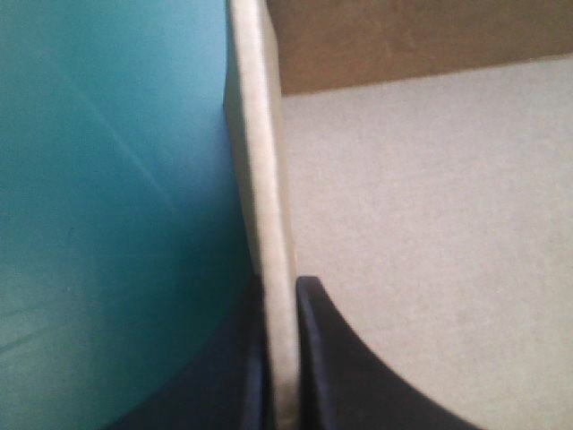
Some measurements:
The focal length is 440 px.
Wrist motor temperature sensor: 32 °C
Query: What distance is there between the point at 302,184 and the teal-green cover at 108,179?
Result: 71 millimeters.
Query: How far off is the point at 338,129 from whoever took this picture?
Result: 165 millimeters.
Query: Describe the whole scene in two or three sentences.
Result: This is a blurry close-up of a pale, narrow edge running from top to bottom near the middle of the view. A teal surface lies to its left and a beige one to its right, with a brown area at the top right. Dark shapes spread out on both sides of the edge at the bottom.
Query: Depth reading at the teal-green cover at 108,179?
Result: 162 millimeters.
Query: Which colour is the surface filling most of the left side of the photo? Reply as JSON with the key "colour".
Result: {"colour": "teal"}
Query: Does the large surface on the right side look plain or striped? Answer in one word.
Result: Plain
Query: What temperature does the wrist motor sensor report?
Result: 32 °C
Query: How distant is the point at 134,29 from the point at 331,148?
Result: 83 millimeters.
